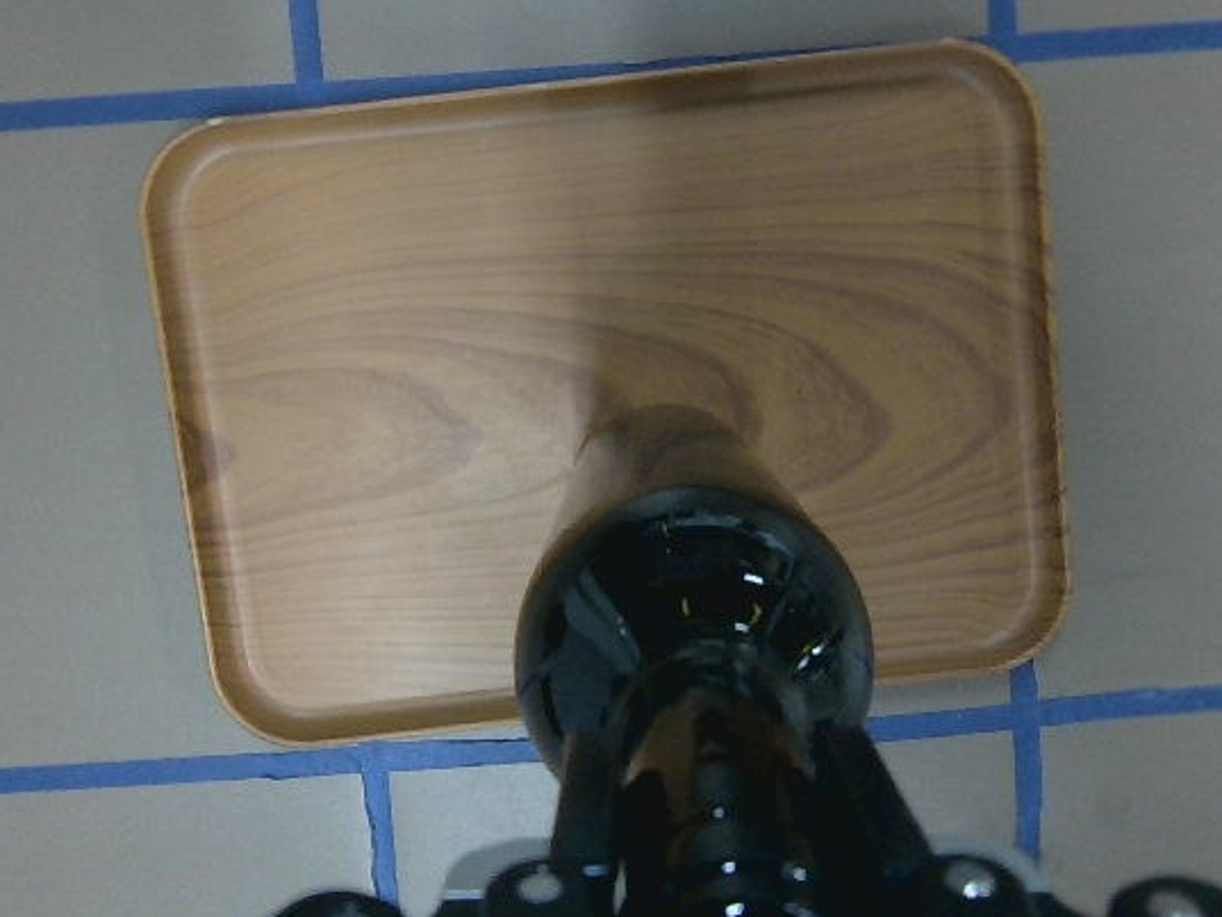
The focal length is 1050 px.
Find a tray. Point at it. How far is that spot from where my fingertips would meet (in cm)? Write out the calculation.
Where the fingertips would meet: pixel (718, 793), depth ≈ 16.0 cm
Tray: pixel (410, 292), depth ≈ 37.4 cm
Forward = object depth - fingertip depth = 37.4 - 16.0 = 21.4 cm
Right of the fingertips ≈ -9.3 cm
Down from the fingertips ≈ -10.0 cm
Straight-line distance = √(forward² + right² + down²) = √(21.4² + (-9.3)² + (-10.0)²) = 25.4 cm
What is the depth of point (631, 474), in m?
0.250
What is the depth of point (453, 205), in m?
0.371
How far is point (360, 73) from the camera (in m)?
0.368
